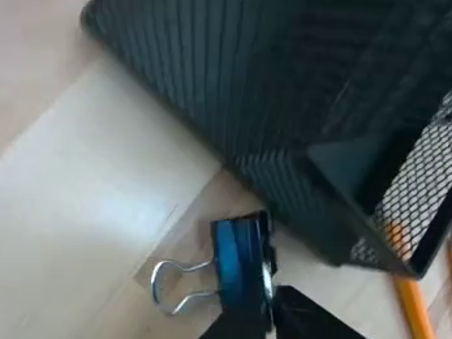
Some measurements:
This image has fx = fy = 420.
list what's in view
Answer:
binder clip, black mesh holder, orange pencil-like stick, wooden surface, dark gripper tips
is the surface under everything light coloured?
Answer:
Yes, it's a pale wood-look surface.
In which direction and by how much should the end effector translate sideways to align with the blue binder clip at (240, 262)? Tell me briefly.
Answer:
Maybe 8 millimetres left.
How big a vertical shift, in the gripper's frame, aims the gripper at the blue binder clip at (240, 262)? Tell me briefly.
Answer:
The blue binder clip at (240, 262) is 5 millimetres up.
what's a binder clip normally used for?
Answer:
holding sheets of paper together
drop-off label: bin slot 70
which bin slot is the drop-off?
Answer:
The drop-off is bin slot 70.
